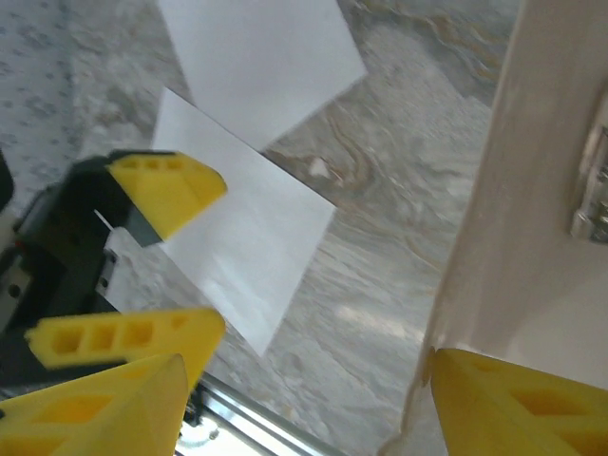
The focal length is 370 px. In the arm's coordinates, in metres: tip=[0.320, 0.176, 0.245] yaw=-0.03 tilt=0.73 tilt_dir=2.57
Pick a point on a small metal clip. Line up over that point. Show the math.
Small metal clip: pixel (591, 185)
Going straight down, the gripper lands at: (494, 252)
Offset right in the image: about 0.055 m
Offset up in the image: about 0.047 m
Image right, in the arm's axes = (cos(yaw), sin(yaw)) = (cos(-0.03), sin(-0.03)) = (1.000, -0.030)
Image up, in the arm's axes = (-sin(yaw), cos(yaw)) = (0.030, 1.000)
Move = offset right * image right + offset up * image up = 0.055 * (1.000, -0.030) + 0.047 * (0.030, 1.000) = (0.056, 0.045) m
Target = tip + move = (0.320, 0.176) + (0.056, 0.045) = (0.376, 0.221) m
Length of the move = sqrt(0.056^2 + 0.045^2) = 0.072 m
Lined up before the move (within 0.02 m)? 0.072 >= 0.02, so no
